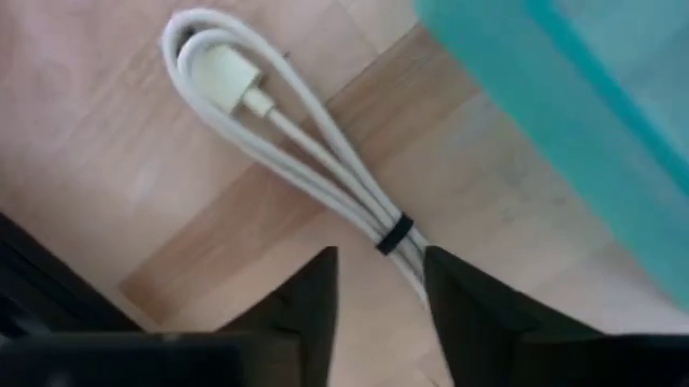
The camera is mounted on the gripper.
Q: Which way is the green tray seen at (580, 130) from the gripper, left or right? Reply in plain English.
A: The lateral correction needed for the green tray seen at (580, 130) is to the right.
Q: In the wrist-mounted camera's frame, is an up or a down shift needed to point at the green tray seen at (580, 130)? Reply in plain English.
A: Judging by the wrist camera, the tool tip reaches alignment with the green tray seen at (580, 130) by moving up.
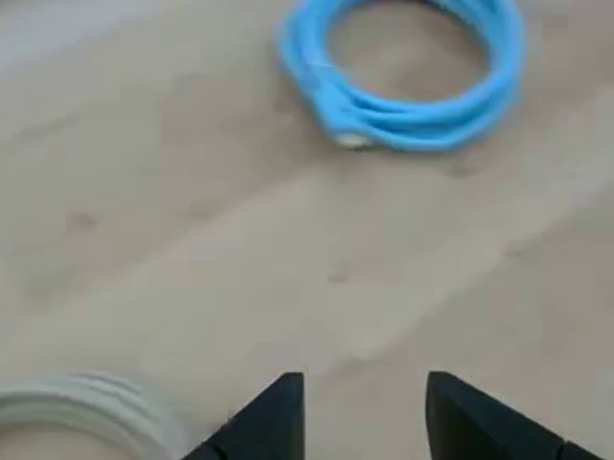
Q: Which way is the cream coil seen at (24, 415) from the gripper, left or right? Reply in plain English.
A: The lateral correction needed for the cream coil seen at (24, 415) is to the left.
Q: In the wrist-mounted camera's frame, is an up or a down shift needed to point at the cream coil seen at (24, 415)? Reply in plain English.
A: Judging by the wrist camera, the tool tip reaches alignment with the cream coil seen at (24, 415) by moving down.
